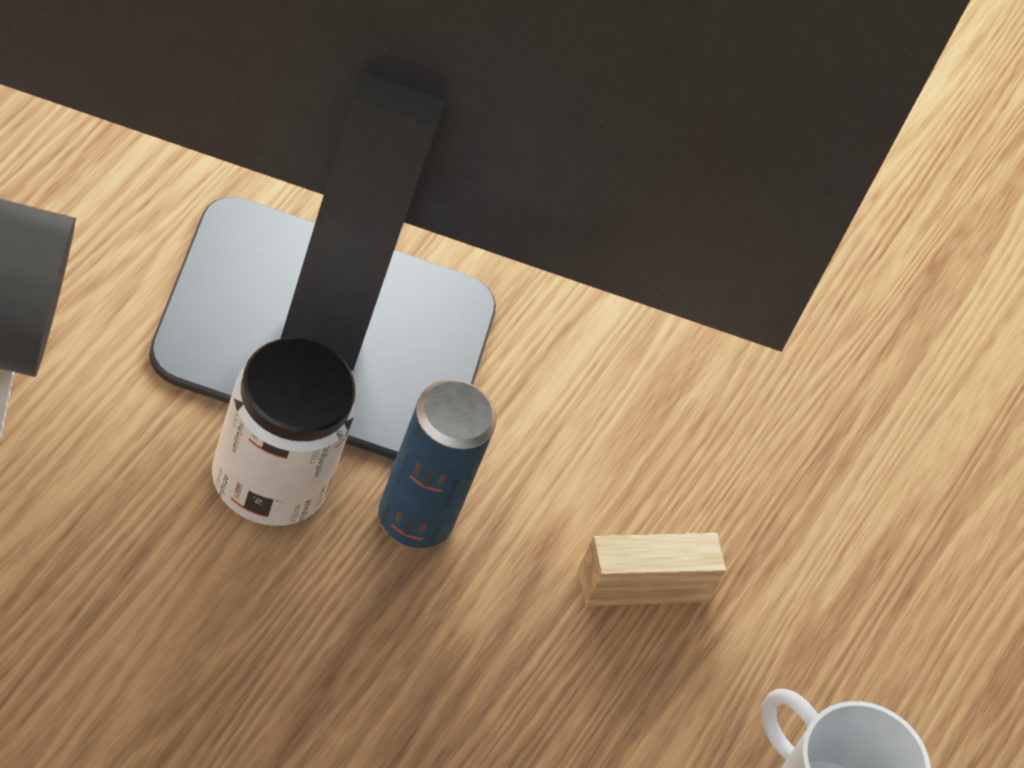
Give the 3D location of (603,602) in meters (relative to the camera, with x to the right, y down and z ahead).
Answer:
(0.062, 0.148, 2.048)

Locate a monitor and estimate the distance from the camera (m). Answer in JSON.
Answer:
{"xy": [490, 153], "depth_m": 1.932}

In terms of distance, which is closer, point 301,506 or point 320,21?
point 320,21

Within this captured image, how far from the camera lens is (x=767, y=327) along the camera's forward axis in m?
2.00

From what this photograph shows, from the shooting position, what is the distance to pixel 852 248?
89.97 inches

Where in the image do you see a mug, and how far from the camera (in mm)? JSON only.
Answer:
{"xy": [844, 735], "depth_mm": 1989}

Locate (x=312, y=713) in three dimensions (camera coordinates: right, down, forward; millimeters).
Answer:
(-129, 213, 1954)

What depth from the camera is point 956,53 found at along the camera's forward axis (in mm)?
2428

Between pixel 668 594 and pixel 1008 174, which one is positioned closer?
pixel 668 594

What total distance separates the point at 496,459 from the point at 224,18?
38.8 cm

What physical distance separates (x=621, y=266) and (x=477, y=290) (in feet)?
0.66

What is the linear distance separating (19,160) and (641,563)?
1.744 ft

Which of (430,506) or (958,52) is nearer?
(430,506)

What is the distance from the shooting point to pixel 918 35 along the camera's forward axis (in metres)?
1.76

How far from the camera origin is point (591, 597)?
6.690 feet

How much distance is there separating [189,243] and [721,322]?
395mm

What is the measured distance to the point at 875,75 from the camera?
5.901 ft

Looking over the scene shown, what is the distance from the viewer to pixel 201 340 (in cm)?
208.5

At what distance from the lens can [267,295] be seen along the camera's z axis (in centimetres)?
212.0
